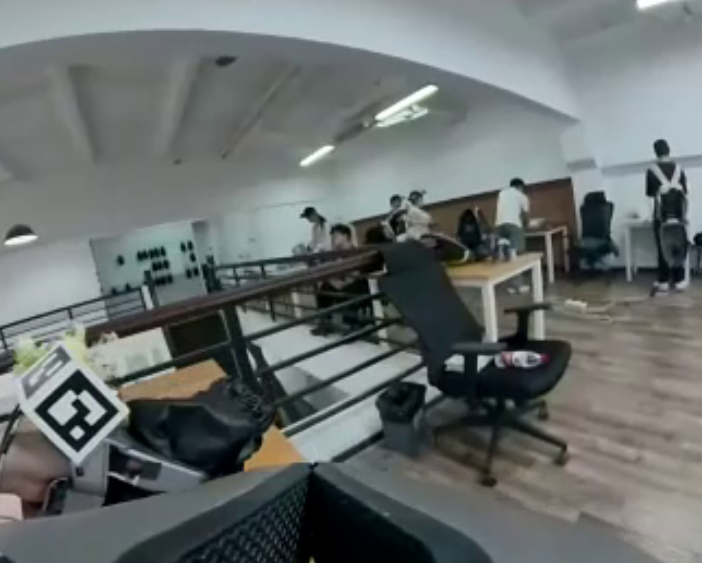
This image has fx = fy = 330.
* **the umbrella located at 199,426 range from camera (m):** 0.3
* **direct distance the umbrella located at 199,426–the spot at pixel 450,123 (m):** 6.2
* **depth to the spot at pixel 382,293 (m):** 1.6
* **camera depth of the spot at pixel 554,206 (m):** 4.7
